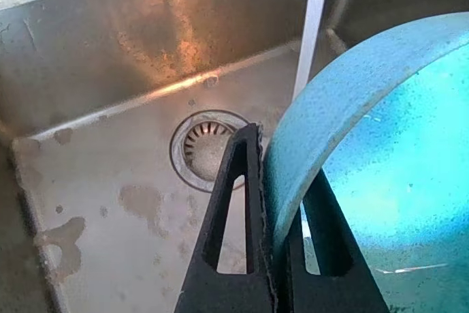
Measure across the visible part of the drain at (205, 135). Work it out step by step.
Physical span: about 10.5 cm
Opposite edges: (183, 179), (219, 110)
Span in the image = sqrt((219 - 183)^2 + (179 - 110)^2) = 78 px
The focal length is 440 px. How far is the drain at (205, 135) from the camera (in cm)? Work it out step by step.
Depth = focal length * physical span / span in the image = 440 * 10.5 / 78 = 59.2 cm
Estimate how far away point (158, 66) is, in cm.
54.2
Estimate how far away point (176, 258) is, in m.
0.513
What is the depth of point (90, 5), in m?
0.417
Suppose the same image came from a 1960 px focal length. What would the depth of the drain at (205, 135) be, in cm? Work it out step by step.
Depth = focal length * physical span / span in the image = 1960 * 10.5 / 78 = 263.8 cm
